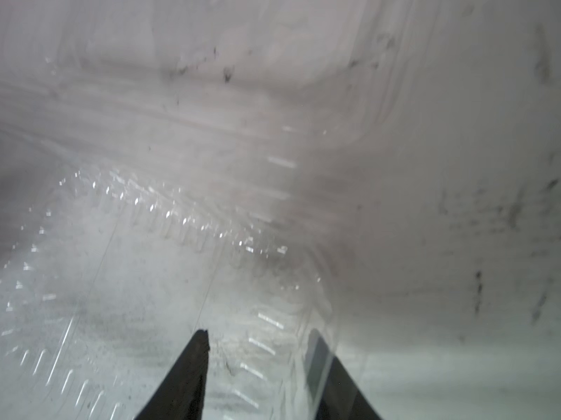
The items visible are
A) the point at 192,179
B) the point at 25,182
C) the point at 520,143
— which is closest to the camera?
the point at 520,143

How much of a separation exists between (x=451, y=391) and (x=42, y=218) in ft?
0.867

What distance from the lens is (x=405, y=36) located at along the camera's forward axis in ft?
0.351

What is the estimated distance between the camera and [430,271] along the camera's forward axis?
11.1 cm

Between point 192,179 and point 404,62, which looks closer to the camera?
point 404,62

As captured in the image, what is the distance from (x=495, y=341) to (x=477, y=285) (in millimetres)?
23

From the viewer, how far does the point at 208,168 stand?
0.129 m

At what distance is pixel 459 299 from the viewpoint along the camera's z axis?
0.110 meters

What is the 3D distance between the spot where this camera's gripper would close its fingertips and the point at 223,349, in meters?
0.052

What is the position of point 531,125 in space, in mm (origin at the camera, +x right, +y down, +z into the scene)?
(95, -30, 101)

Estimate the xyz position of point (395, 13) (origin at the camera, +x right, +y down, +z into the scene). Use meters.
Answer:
(0.049, -0.079, 0.107)

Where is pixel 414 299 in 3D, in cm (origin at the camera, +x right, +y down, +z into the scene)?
(5.9, 3.7, 11.3)

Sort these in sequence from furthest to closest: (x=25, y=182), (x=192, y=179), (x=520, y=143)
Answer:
(x=25, y=182) > (x=192, y=179) > (x=520, y=143)

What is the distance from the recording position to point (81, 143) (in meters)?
0.146

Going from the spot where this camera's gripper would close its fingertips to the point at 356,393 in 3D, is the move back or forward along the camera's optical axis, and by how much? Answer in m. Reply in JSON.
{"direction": "back", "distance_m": 0.028}

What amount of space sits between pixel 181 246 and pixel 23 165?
148mm

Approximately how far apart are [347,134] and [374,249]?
5.2 centimetres

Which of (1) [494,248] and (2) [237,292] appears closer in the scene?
(1) [494,248]

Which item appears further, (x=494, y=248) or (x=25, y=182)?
(x=25, y=182)

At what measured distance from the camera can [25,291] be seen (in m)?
0.166

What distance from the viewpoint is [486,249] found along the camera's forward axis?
0.107 m

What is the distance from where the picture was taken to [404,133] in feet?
0.360

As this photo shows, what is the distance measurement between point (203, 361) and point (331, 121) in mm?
110

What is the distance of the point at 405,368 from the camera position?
0.380ft

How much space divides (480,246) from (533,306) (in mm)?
28

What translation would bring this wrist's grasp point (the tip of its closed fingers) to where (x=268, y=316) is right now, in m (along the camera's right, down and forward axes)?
(0.002, 0.004, 0.032)

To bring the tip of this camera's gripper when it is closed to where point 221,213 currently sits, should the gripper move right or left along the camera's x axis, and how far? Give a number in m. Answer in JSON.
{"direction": "left", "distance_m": 0.024}
